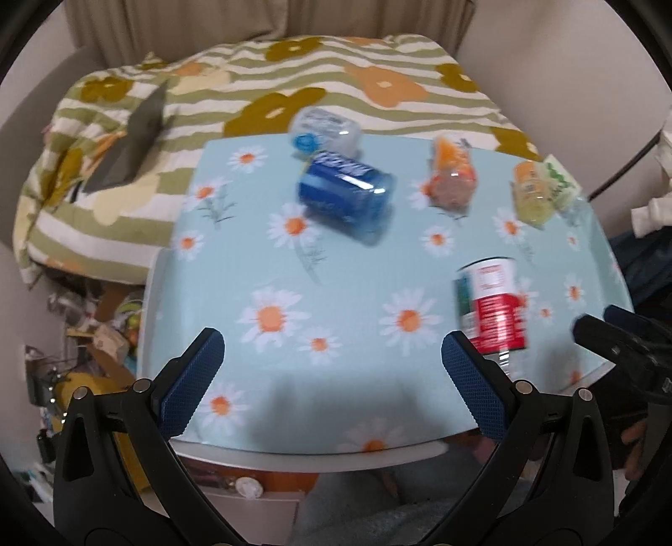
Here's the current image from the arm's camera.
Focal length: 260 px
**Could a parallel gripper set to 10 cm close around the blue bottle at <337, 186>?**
Yes.

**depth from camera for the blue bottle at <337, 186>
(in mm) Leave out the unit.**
236

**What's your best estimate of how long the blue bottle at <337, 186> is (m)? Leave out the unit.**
0.089

